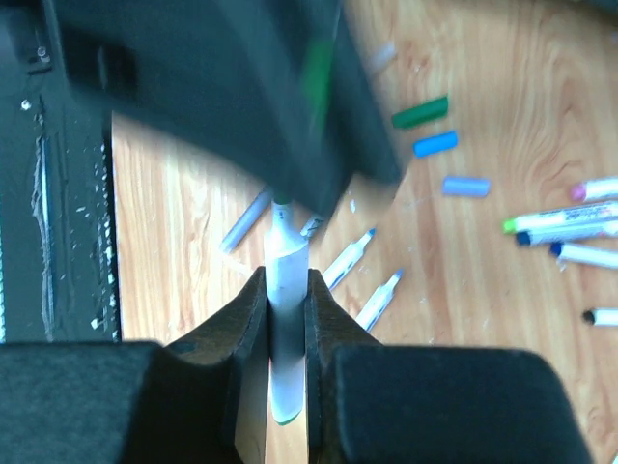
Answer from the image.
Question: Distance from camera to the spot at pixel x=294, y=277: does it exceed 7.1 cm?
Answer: yes

